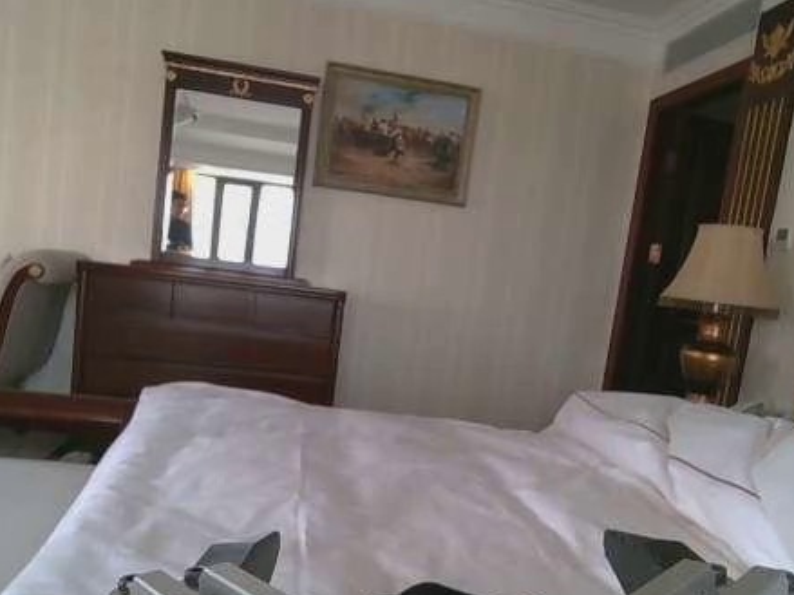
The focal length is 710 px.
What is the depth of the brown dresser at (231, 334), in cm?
305.7
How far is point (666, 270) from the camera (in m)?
3.782
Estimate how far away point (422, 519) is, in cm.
102.6
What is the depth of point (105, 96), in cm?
335.5
